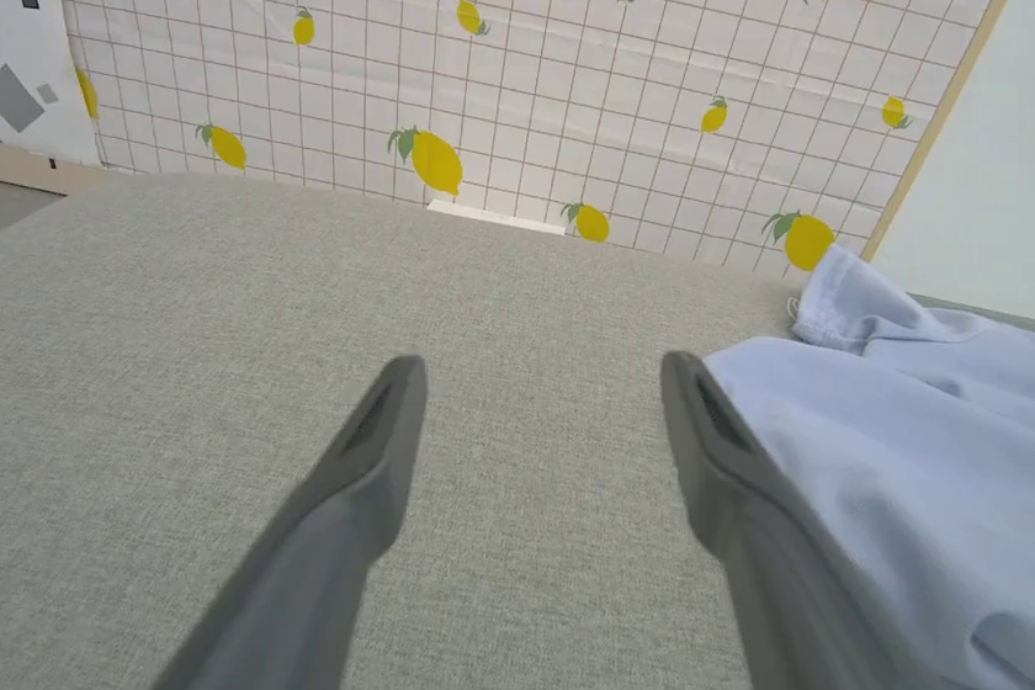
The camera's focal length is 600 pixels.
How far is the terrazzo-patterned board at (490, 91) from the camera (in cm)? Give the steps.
Real size ≈ 126.5 cm
Opposite edges: (96, 91), (945, 91)
Size in pixels = 945 - 96 = 849 px
Distance from the camera = focal length · real size / size in pixels = 600 · 126.5 / 849 = 89.4 cm
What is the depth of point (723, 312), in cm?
37.4
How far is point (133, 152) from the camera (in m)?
1.002
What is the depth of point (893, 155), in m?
0.846
